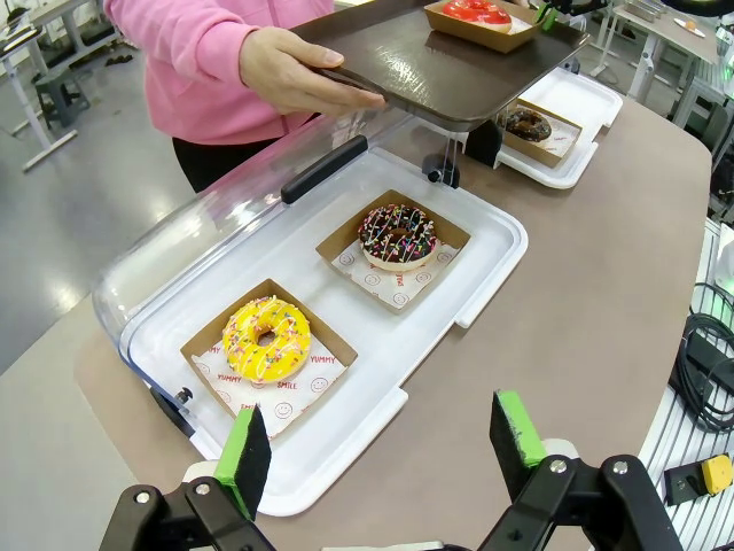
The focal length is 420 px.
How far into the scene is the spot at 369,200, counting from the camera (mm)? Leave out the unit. 571
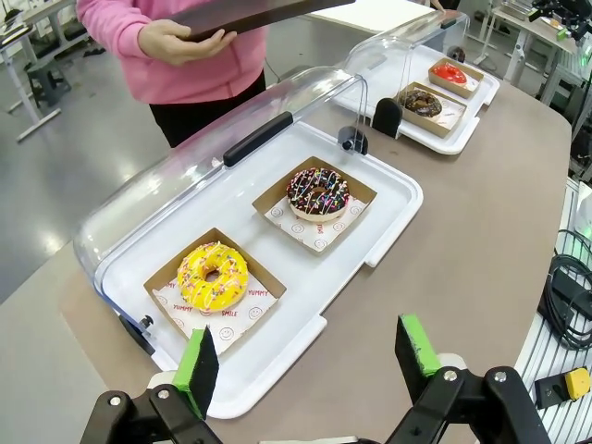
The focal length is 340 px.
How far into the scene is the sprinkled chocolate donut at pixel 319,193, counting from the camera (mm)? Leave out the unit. 489
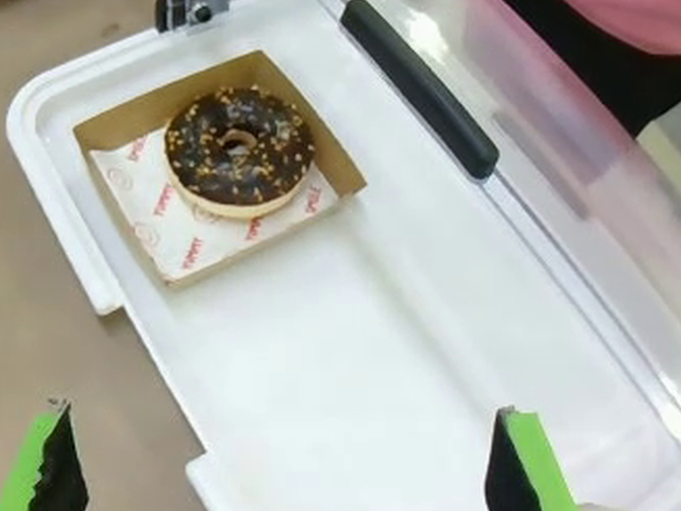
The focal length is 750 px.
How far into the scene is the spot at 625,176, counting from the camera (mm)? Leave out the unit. 316
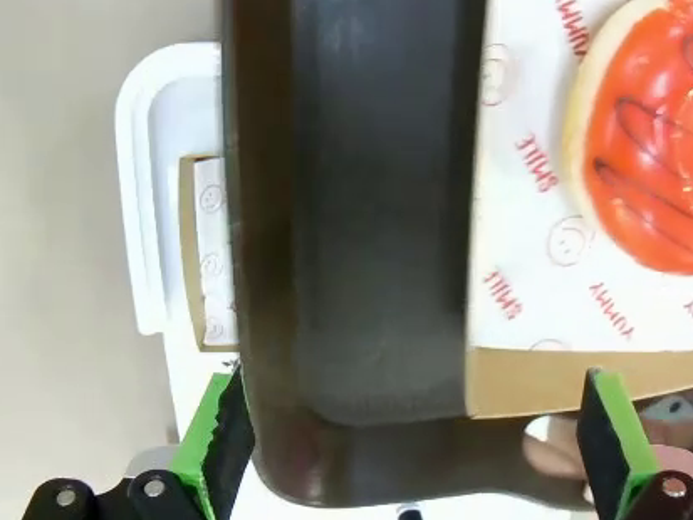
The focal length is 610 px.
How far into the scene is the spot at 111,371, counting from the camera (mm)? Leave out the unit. 422
